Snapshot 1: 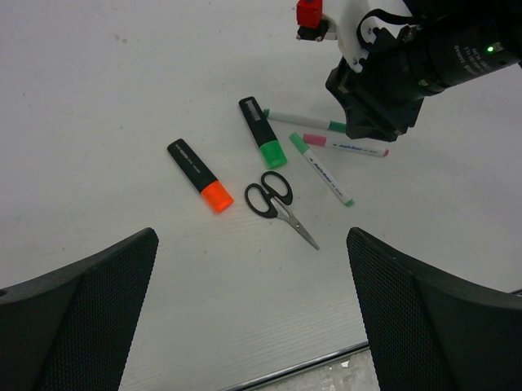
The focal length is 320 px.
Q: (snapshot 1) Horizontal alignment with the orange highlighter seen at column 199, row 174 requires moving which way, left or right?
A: left
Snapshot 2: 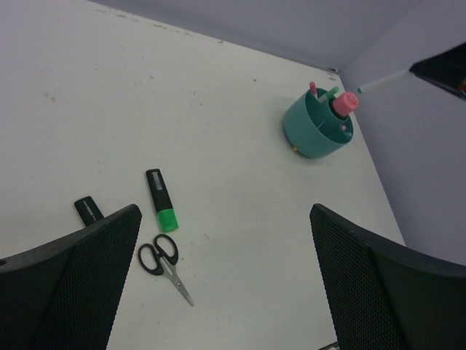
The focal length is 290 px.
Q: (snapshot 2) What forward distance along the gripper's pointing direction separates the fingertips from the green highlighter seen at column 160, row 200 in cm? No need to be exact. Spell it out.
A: nineteen centimetres
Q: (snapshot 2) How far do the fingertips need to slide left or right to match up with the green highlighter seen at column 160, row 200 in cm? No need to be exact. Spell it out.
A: left: eleven centimetres
